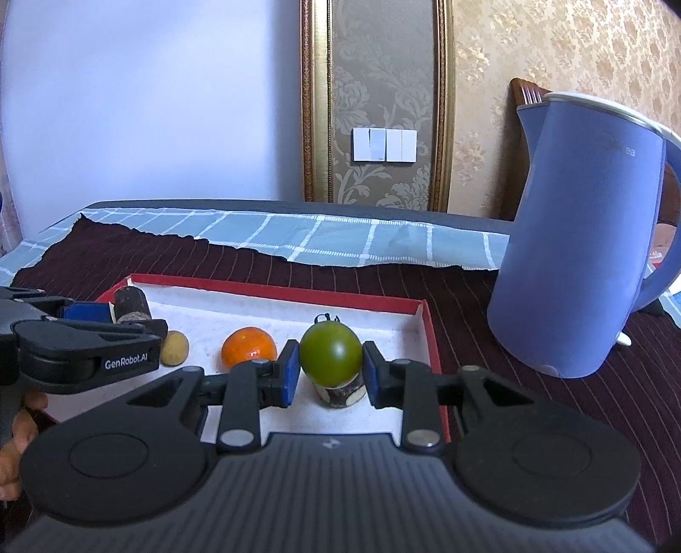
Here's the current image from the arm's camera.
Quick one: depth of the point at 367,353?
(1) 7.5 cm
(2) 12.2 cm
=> 2
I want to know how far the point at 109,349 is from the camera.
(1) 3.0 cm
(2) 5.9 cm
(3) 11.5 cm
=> 3
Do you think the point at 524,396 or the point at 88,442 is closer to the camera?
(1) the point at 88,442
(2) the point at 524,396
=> 1
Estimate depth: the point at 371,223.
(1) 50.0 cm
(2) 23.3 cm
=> 1
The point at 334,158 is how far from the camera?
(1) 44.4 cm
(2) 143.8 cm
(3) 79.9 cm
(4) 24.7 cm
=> 3
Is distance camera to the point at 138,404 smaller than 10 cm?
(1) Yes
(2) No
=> 1
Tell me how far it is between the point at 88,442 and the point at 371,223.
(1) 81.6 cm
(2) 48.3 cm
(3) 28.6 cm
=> 2
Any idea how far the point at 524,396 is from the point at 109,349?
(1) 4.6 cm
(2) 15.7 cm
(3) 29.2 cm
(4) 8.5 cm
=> 2
